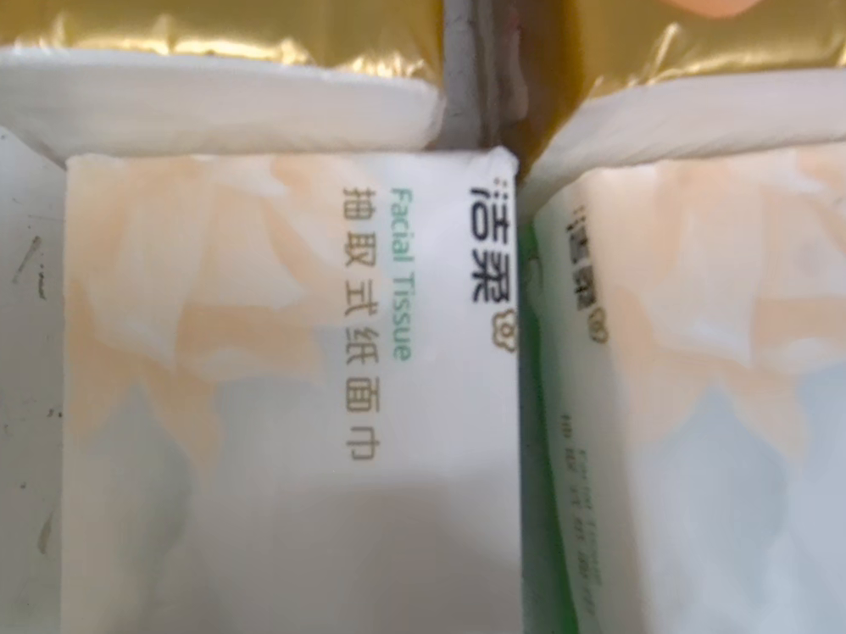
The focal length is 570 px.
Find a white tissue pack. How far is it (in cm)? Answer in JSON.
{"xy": [295, 625], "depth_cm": 10.0}
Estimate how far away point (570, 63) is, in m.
0.097
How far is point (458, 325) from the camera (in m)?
0.105
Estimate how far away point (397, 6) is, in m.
0.089
